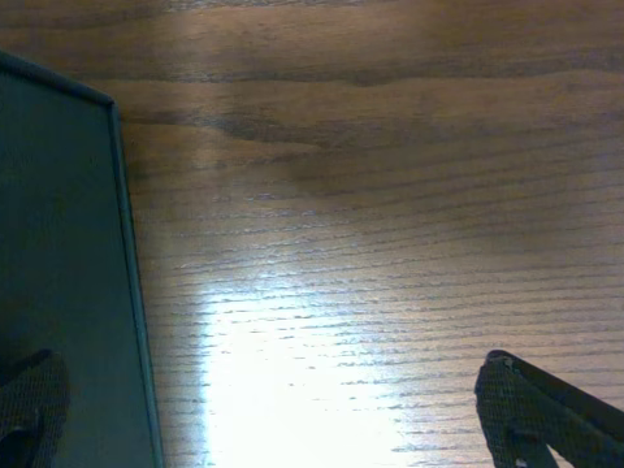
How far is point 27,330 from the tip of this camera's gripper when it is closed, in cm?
5.9

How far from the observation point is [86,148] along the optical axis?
0.123m

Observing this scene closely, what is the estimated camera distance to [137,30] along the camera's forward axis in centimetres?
14.1

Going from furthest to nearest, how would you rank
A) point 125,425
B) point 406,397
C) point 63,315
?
point 406,397
point 125,425
point 63,315

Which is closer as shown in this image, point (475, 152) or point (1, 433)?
point (1, 433)

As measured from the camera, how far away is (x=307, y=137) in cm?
14.4

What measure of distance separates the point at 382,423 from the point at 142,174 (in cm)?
12.4

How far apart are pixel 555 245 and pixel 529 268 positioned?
0.011 metres

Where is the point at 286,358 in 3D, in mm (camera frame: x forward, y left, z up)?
(153, 9, -45)

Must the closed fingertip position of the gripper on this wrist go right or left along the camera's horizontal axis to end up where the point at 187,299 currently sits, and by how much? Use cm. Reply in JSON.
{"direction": "left", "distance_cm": 3.6}

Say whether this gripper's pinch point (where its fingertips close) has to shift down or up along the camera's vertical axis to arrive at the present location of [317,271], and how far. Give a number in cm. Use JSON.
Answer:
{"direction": "up", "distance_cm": 2.1}

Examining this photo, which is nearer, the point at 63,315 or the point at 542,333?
the point at 63,315

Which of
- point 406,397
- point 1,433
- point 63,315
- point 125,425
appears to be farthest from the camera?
point 406,397

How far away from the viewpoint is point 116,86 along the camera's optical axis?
14.3 cm

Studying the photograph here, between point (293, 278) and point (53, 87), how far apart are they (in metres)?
0.095

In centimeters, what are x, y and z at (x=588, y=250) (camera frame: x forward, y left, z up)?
(14.7, -9.0, -0.5)

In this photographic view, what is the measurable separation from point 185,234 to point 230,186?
0.079 ft

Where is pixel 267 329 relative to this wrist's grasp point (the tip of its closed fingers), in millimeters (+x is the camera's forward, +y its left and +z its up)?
(57, 7, 0)

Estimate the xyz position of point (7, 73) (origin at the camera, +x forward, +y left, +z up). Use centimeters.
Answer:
(9.4, 7.4, 3.9)

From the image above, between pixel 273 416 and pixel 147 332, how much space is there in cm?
5.6

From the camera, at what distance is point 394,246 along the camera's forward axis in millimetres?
148

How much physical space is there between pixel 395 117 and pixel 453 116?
0.060ft

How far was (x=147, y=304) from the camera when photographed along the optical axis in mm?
151

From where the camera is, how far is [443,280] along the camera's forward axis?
0.489 ft

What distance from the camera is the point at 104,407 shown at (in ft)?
0.400

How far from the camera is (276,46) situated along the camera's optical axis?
5.57 inches

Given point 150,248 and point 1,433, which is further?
point 150,248
